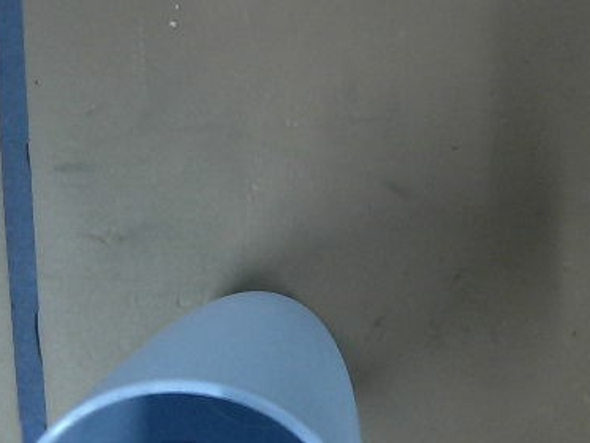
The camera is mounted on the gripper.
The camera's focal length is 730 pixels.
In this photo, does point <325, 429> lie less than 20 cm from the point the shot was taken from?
Yes.
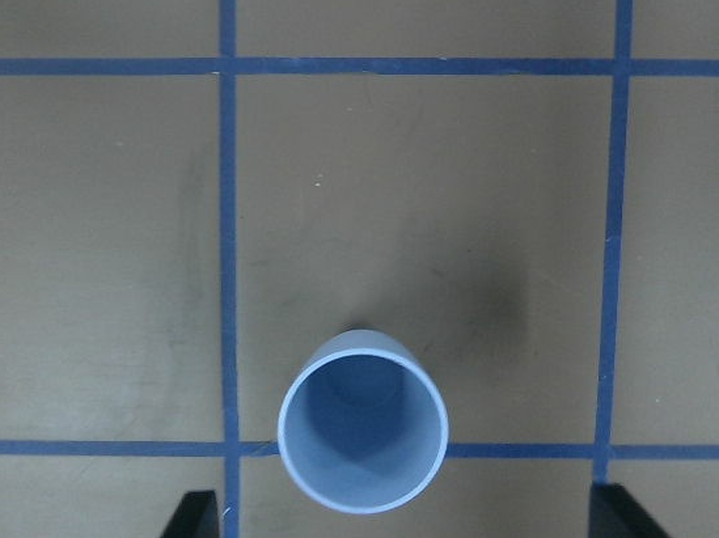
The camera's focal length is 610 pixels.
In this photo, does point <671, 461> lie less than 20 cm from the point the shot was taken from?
No.
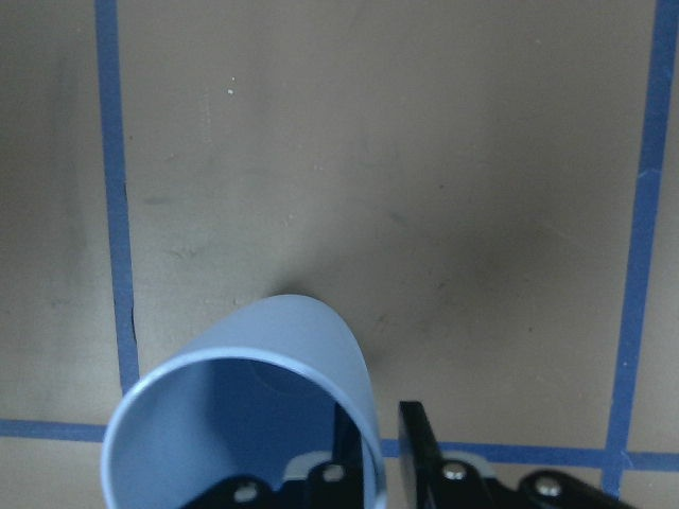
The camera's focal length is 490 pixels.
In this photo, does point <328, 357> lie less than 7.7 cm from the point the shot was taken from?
No.
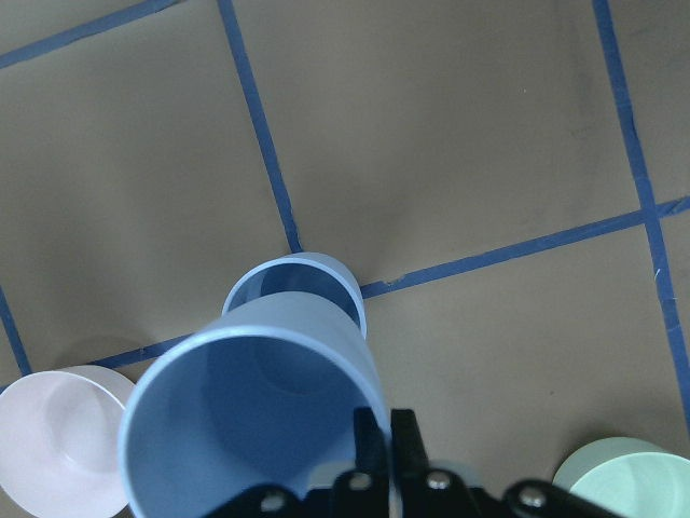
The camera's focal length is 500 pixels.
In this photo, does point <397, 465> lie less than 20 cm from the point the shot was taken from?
Yes.
